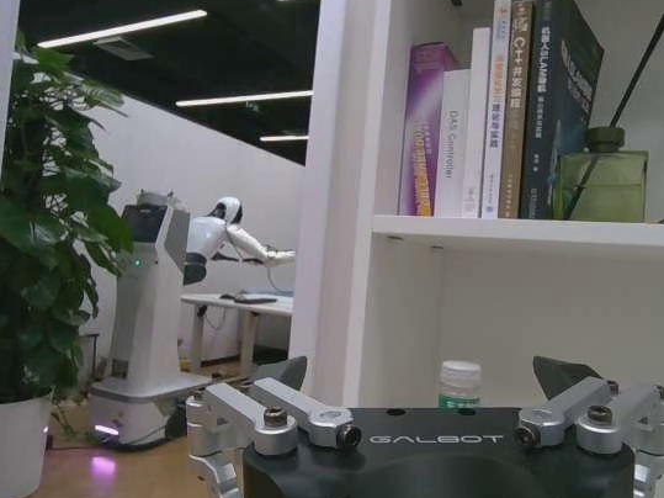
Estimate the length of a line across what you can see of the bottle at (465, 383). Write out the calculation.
True size ≈ 3.8 cm
Opposite edges: (440, 383), (479, 383)
Size in the image = 479 - 440 = 39 px
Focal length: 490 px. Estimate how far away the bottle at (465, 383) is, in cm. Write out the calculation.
Depth = focal length · true size / size in the image = 490 · 3.8 / 39 = 47.7 cm
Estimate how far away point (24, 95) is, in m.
1.85
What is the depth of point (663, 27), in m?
0.52
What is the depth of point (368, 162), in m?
0.50
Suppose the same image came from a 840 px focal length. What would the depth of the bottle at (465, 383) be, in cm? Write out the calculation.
Depth = focal length · true size / size in the image = 840 · 3.8 / 39 = 81.8 cm
